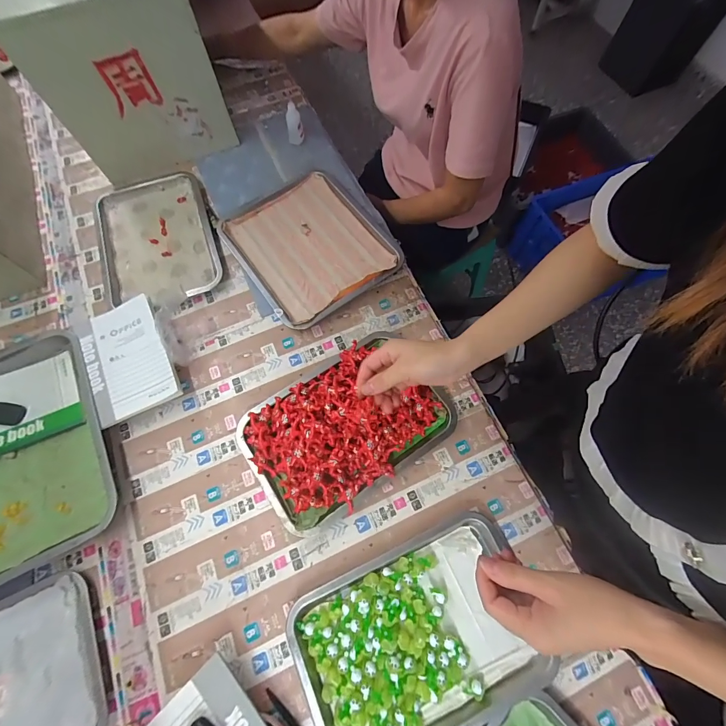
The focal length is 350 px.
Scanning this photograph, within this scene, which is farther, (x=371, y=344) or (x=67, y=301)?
(x=67, y=301)

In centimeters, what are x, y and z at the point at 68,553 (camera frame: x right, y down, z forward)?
(-42.9, 27.7, 51.4)

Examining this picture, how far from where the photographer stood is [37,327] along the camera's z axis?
2.199 feet

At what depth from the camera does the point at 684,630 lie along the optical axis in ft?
0.805

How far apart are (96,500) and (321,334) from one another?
440 mm

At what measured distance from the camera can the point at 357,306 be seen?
0.671m

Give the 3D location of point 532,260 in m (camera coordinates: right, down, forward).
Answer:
(0.729, -0.440, 1.515)

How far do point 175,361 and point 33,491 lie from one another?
0.956ft

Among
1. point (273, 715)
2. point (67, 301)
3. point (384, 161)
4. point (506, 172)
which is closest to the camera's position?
point (273, 715)

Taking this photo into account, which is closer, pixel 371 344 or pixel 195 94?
pixel 371 344

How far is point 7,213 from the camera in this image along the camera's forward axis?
713 millimetres

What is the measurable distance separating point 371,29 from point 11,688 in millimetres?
1286

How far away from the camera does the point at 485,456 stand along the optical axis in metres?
0.560

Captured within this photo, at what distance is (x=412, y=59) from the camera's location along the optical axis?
663 millimetres

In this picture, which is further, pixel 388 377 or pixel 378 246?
pixel 378 246

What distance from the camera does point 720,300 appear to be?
0.158 meters

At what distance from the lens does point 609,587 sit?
26.4 centimetres

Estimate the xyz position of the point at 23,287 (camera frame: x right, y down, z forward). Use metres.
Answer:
(-0.669, -0.149, 0.697)

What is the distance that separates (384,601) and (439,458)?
0.691ft

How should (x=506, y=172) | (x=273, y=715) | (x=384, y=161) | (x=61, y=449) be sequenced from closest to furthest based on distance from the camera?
(x=273, y=715), (x=61, y=449), (x=506, y=172), (x=384, y=161)

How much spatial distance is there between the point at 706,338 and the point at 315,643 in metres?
0.531

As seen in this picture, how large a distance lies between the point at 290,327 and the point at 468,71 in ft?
1.613

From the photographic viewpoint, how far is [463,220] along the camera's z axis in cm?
86.1
